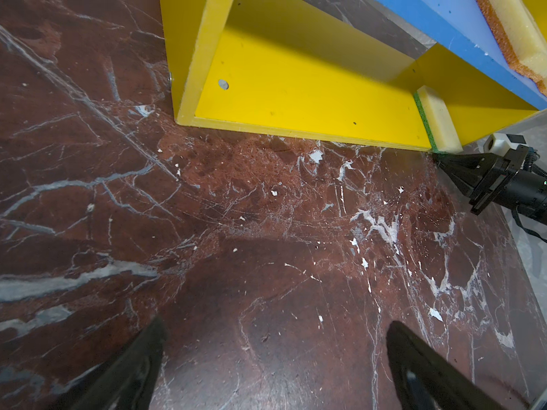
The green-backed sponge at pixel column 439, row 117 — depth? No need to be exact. approx. 0.40 m
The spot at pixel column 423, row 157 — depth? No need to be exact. approx. 0.40 m
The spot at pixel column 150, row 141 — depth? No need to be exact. approx. 0.18 m
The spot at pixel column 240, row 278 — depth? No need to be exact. approx. 0.18 m
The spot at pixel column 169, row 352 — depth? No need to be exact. approx. 0.14 m
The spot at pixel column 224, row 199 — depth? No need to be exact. approx. 0.19 m
